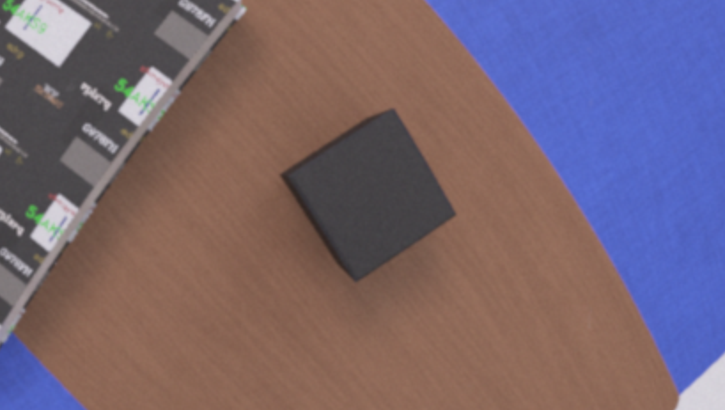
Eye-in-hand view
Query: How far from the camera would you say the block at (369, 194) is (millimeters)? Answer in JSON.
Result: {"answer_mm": 188}
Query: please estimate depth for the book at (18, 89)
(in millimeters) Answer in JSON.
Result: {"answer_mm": 173}
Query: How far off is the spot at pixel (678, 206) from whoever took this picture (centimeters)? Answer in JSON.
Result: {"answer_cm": 27.0}
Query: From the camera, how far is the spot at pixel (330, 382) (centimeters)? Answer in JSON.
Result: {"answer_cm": 23.4}
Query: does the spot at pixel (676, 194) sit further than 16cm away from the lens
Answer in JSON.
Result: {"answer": true}
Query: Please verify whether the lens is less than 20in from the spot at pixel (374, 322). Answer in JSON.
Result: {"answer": true}
